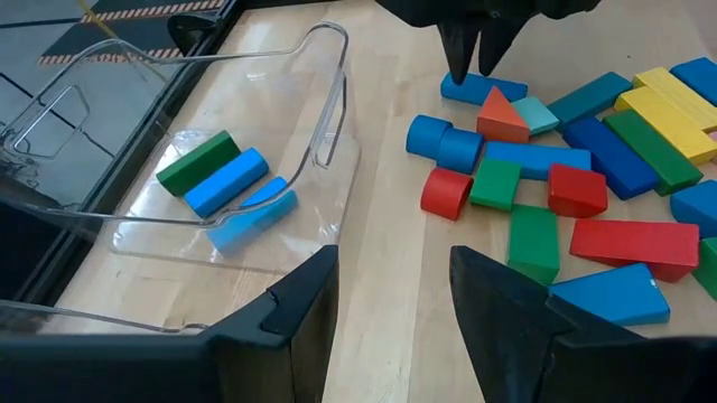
- After trading the spots of the yellow block near [673, 124] and the short blue block near [235, 177], which way would the short blue block near [235, 177] have moved in the picture, right or left?
A: right
B: left
- A
- If you pull the yellow block near [673, 124] toward the centre of the photo, on which side of it are you, right or left?
A: right
B: left
- B
- Is the long green block near [678, 174] lost if only the left half of the frame is kept?
A: yes
B: no
- A
- If someone behind the camera can't find the short blue block near [235, 177], should I say check to the left or right of the long green block near [678, 174]?
A: left
B: right
- A
